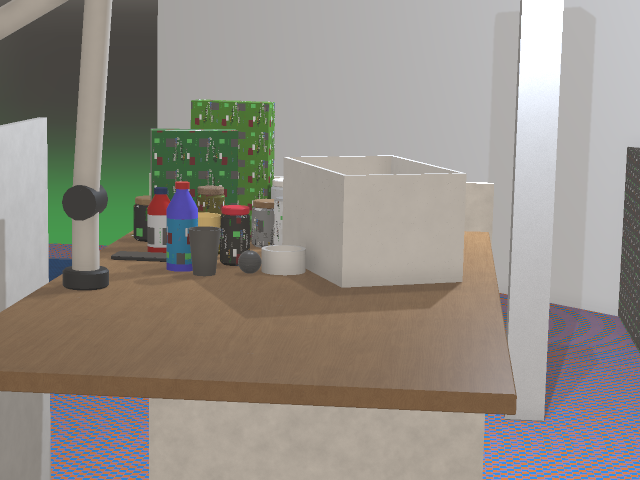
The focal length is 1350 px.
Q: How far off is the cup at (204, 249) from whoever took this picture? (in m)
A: The camera is separated from the cup at (204, 249) by 2.72 meters.
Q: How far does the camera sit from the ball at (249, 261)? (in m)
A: Along the camera's viewing axis, the ball at (249, 261) is 2.75 meters out.
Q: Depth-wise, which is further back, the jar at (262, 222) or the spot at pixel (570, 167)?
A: Of the jar at (262, 222) and the spot at pixel (570, 167), the one with the larger depth is the spot at pixel (570, 167).
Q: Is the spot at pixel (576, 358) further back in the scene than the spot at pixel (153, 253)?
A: yes
